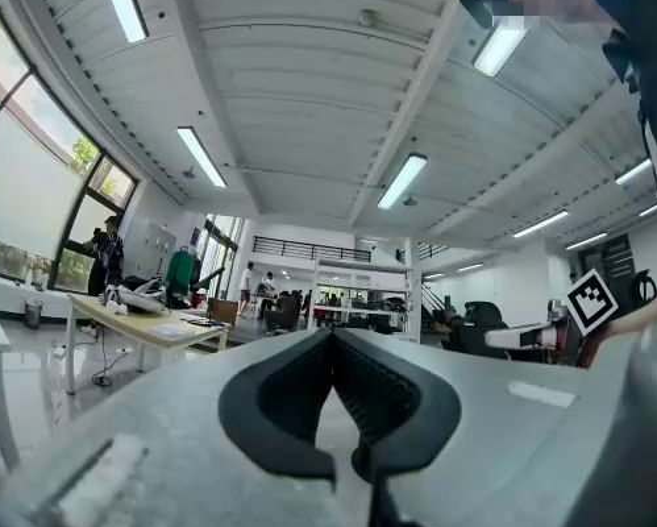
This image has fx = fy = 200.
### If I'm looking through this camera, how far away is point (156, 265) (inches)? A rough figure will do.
approx. 110 in

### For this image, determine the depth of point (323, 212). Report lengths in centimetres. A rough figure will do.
approx. 391 cm

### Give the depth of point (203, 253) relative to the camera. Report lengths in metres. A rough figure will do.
approx. 4.81 m

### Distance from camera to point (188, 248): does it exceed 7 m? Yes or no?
no

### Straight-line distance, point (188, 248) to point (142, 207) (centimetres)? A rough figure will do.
approx. 169 cm

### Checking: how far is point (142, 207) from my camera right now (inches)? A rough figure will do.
approx. 102 in

